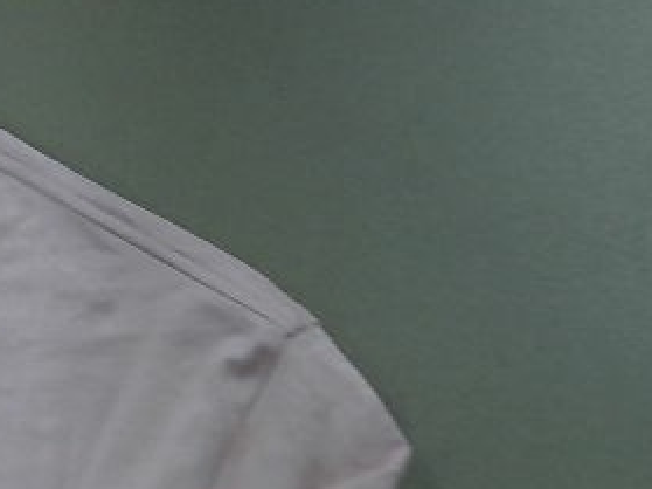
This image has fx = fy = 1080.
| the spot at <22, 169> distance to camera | 34.8cm |
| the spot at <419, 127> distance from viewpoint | 33.6cm |
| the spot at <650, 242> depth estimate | 31.3cm |
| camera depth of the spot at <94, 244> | 33.7cm |
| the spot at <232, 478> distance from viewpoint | 30.8cm |
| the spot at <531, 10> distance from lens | 34.3cm |
